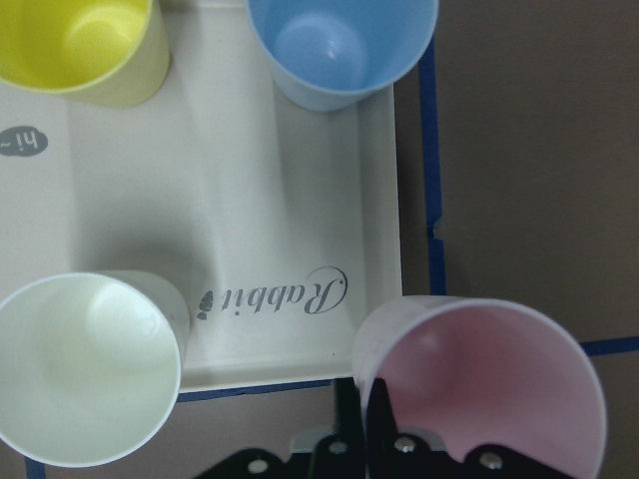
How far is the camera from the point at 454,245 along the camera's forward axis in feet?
0.928

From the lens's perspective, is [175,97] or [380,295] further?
[380,295]

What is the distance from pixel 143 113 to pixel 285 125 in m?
0.077

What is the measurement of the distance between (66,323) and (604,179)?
0.320m

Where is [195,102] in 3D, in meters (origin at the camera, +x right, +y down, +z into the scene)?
(-0.069, -0.076, 0.253)

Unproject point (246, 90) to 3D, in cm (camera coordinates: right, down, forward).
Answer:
(-4.2, -8.3, 25.5)

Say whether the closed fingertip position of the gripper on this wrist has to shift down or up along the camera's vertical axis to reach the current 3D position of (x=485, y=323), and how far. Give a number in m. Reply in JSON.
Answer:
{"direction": "up", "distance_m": 0.023}

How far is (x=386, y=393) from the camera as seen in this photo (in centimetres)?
14.5

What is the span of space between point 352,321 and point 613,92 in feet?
0.708

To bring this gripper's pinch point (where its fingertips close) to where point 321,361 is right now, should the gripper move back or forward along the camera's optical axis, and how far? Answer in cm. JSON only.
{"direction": "forward", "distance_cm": 11.4}

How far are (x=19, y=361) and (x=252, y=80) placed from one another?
0.574 ft

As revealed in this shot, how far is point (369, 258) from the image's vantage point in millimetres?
273

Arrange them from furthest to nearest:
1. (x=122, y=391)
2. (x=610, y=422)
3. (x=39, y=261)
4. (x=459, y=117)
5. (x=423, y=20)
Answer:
(x=610, y=422)
(x=459, y=117)
(x=39, y=261)
(x=122, y=391)
(x=423, y=20)

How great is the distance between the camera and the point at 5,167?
0.803 ft

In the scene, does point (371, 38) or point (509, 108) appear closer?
point (371, 38)

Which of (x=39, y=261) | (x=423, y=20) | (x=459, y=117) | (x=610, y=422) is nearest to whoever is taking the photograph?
(x=423, y=20)

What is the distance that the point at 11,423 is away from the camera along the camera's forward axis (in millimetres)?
177

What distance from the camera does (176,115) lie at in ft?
0.829

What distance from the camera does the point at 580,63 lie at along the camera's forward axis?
283 mm

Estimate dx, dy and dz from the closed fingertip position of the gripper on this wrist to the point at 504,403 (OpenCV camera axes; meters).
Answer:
(0.062, 0.009, 0.028)

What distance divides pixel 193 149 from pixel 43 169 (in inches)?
3.12

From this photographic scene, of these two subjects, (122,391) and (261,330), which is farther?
(261,330)

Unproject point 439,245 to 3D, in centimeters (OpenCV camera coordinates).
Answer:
(7.1, 0.3, 28.1)

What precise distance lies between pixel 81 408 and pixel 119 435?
0.085 ft

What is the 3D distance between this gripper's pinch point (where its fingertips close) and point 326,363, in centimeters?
11.6

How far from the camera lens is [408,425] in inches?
8.25

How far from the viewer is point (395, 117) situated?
0.892 ft
